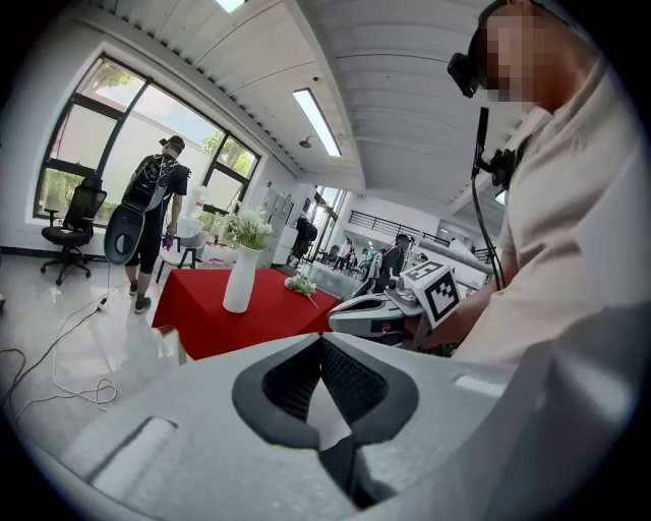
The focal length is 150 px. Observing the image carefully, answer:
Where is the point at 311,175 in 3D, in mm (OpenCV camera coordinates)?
(-280, -2243, 3873)

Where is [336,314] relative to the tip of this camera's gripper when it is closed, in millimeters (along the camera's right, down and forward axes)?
(12, 27, 98)

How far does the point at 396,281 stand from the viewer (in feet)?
0.76

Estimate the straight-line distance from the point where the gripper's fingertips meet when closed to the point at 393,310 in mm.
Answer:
126

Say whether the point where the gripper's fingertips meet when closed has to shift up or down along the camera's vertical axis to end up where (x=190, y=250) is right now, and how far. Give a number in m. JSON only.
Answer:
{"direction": "up", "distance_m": 0.132}

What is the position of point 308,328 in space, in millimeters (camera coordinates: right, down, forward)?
(-58, 303, 628)

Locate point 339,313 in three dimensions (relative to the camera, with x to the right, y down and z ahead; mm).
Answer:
(24, 80, 212)

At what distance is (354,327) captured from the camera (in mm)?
196

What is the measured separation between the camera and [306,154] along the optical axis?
118.45 inches

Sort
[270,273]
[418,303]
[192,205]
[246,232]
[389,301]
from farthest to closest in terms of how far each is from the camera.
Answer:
[192,205], [270,273], [246,232], [389,301], [418,303]

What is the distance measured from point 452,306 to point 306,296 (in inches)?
32.39

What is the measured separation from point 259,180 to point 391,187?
293.7cm

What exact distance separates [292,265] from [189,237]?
9.396 feet

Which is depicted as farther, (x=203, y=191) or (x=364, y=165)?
(x=364, y=165)

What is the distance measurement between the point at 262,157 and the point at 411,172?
311.0 centimetres

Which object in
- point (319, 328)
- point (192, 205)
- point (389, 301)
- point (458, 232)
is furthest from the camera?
point (458, 232)

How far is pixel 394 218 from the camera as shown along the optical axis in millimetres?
5448

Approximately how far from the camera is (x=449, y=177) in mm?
1952

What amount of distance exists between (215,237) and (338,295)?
288.8 cm

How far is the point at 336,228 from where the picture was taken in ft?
16.65

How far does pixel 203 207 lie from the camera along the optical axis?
2.51 meters

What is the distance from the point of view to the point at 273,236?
3437mm

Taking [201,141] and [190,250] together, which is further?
[201,141]

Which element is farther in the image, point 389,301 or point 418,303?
point 389,301

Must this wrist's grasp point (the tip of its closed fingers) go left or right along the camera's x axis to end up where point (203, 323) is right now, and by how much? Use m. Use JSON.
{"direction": "left", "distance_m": 0.408}

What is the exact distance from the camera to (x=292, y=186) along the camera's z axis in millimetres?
3993

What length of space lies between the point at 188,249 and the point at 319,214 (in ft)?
12.90
